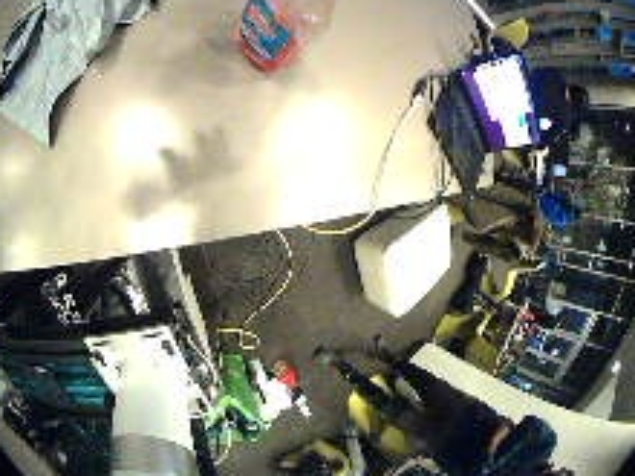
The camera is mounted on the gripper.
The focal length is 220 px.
Work out whether the surface at 217,116 or the surface at 356,289 is the more distant one.
surface at 356,289
Work out whether the surface at 460,261 or the lit monitor @ 500,96 is the more distant one.
surface at 460,261
Work out whether the surface at 356,154 or the pale table @ 174,154 is the more distant one.
surface at 356,154
Work out whether the surface at 174,125 or the surface at 275,289 is the more distant one.
surface at 275,289
What's the depth of the surface at 139,246 in this frame, in cm?
24.8
Estimate the real-world distance between the surface at 275,289 and the surface at 174,125. (Unit: cm)
103.8
How far is the surface at 217,116 away from the lit monitor @ 500,96, in cm?
80.3
